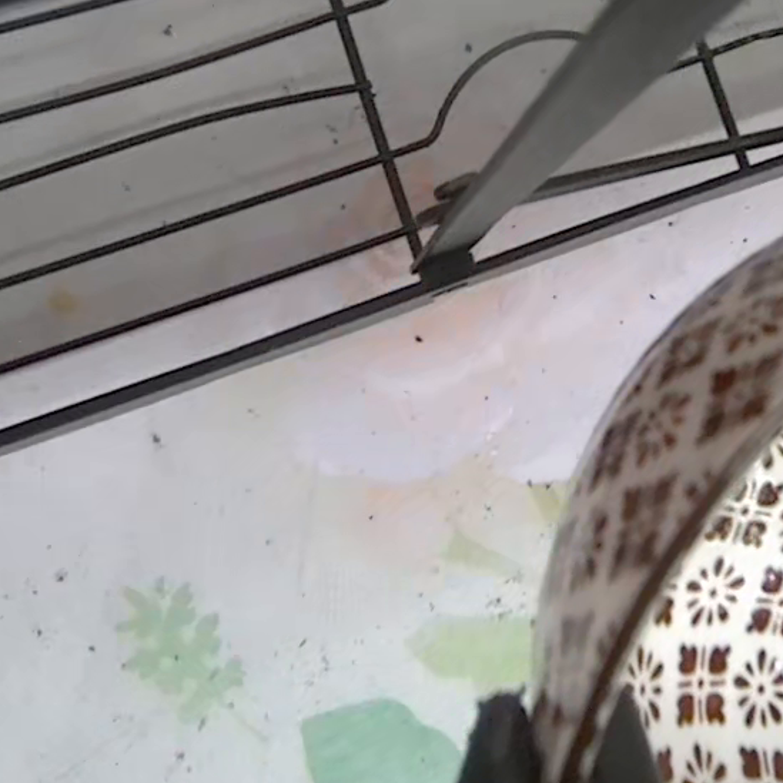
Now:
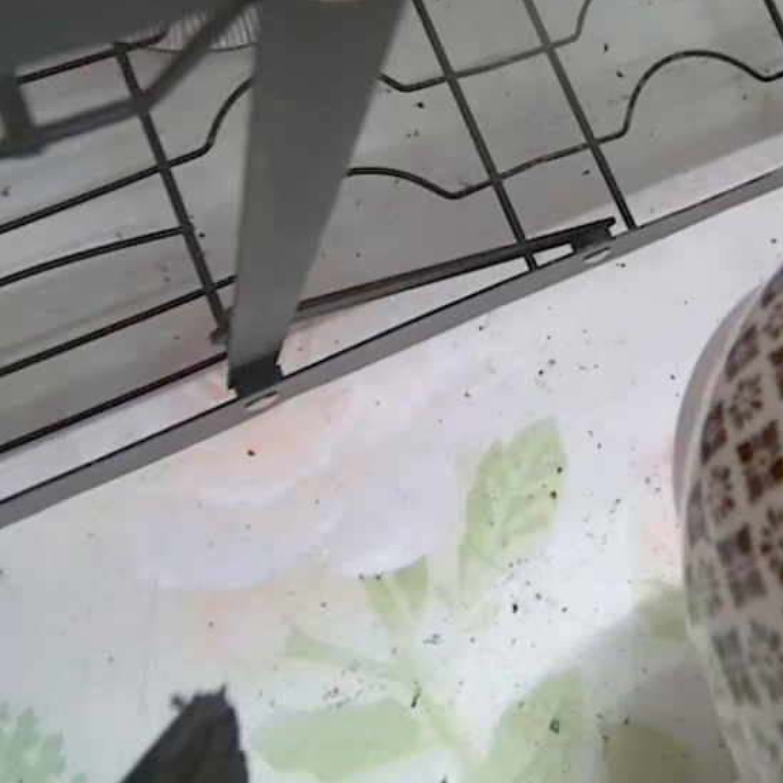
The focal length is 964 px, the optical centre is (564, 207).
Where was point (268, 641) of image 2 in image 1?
[430, 540]
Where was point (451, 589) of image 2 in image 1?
hidden
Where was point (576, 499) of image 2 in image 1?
hidden
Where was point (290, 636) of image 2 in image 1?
[452, 538]
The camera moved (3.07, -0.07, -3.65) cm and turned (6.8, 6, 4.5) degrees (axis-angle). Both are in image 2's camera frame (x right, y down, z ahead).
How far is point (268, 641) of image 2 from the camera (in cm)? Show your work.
Match in image 1: (430, 540)
Lens distortion: small, but non-square pixels can throw off triangulation
Depth by eye ≈ 26.9 cm
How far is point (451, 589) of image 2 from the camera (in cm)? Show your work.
Match in image 1: hidden, so can't triangulate
Depth by eye ≈ 28.8 cm
